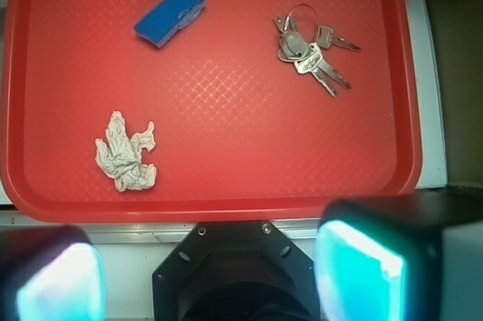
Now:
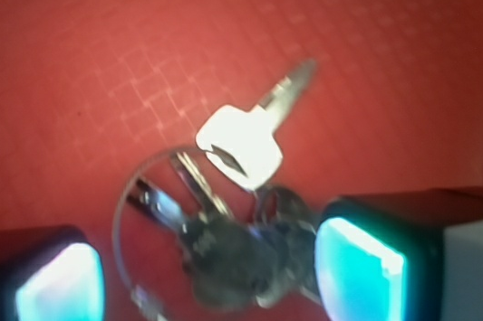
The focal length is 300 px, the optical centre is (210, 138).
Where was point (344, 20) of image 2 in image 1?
[316, 9]
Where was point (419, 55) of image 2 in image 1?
[347, 12]
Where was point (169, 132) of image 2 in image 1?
[270, 62]
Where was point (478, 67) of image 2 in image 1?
[374, 8]
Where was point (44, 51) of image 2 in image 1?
[225, 48]
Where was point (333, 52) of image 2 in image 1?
[315, 22]
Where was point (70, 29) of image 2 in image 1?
[230, 39]
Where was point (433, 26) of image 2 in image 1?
out of view
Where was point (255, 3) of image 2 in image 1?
[284, 13]
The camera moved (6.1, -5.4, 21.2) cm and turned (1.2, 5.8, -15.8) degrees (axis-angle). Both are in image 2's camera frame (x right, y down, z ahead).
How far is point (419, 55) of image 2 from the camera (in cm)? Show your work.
Same point in image 1: (347, 12)
Lens distortion: too large to triangulate
Depth ~ 11.2 cm
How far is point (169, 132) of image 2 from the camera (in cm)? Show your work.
Same point in image 1: (270, 62)
Lens distortion: small
Corrected for the turn = (270, 62) rotated by (-1.2, -5.8, 15.8) degrees = (256, 85)
Parallax in x = 256 - 169 = 87 px
Pixels from centre = 256 - 210 = 46 px
Depth = (focal length * move right - pixels from centre * move ahead) / parallax = (300 * 6.1 - 46 * 21.2) / 87 = (1830 - 975.2) / 87 = 854.8 / 87 = 9.8 cm
